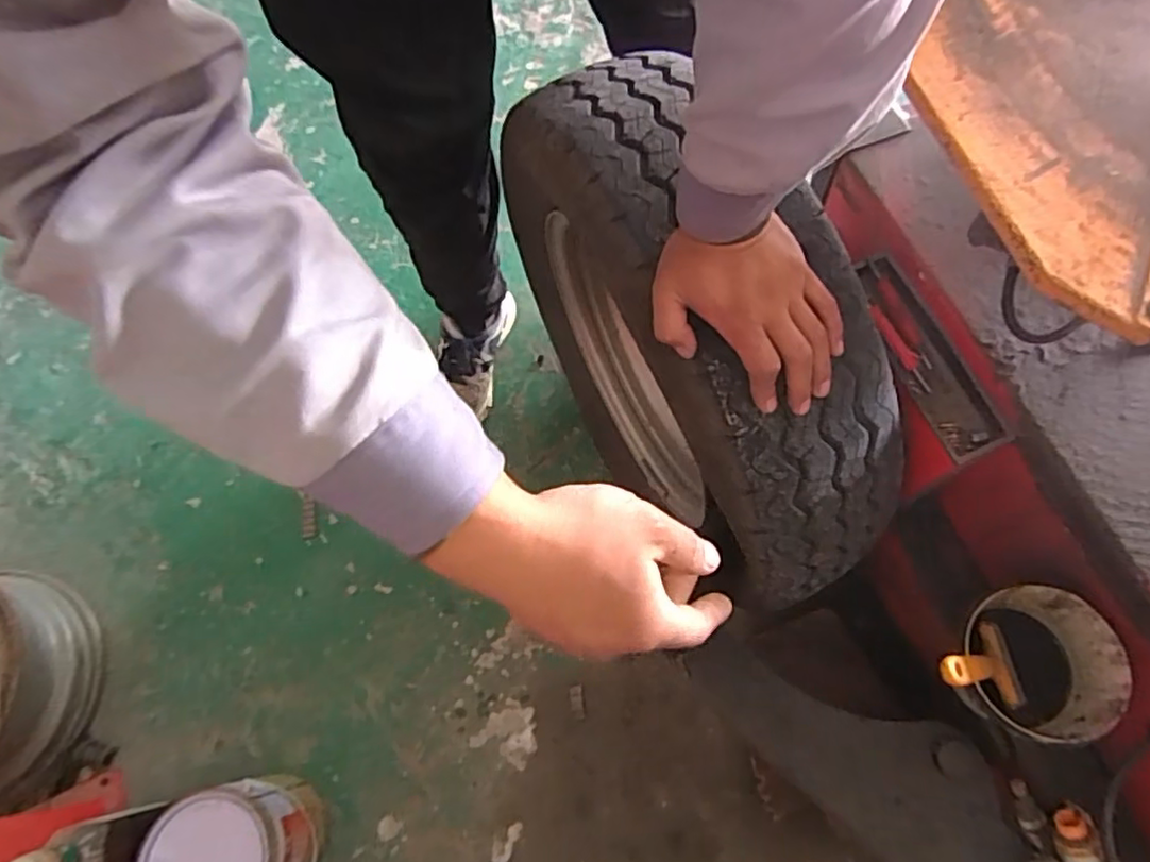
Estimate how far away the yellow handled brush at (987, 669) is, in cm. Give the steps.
Opposite edges: (981, 620), (1012, 708)
Real span across the line of sight ≈ 7.8 cm
Apparent span = √((1012 - 981)² + (708 - 620)²) = 93 px
Focal length ≈ 670 px
Distance = focal length × real span / apparent span = 670 × 7.8 / 93 = 56.2 cm
